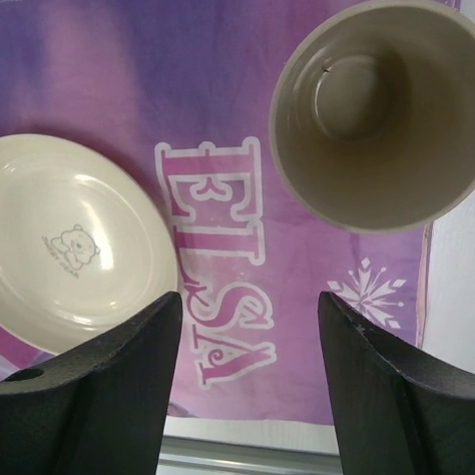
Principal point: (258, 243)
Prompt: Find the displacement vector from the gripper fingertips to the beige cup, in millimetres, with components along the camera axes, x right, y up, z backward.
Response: 89, 105, -107

